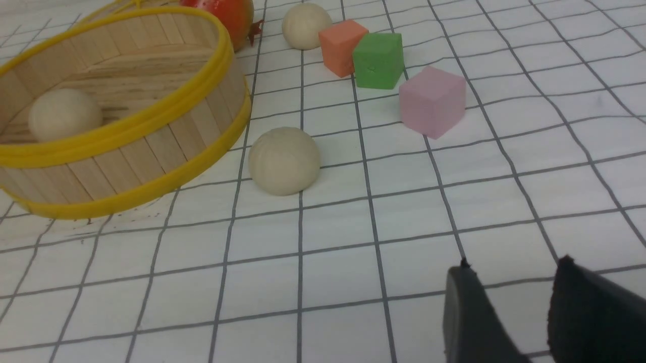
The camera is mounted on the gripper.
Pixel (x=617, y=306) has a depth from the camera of 0.089 m.
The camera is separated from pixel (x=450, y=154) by 0.331 m.
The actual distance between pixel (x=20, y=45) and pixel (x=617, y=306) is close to 0.767 m.
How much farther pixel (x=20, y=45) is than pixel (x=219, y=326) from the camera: 0.374 m.
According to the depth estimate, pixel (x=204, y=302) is 0.275 m from the camera.
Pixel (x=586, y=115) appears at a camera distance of 0.333 m.
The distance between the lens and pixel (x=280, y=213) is 0.308 m.
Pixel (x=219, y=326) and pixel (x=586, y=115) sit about 0.289 m from each other.
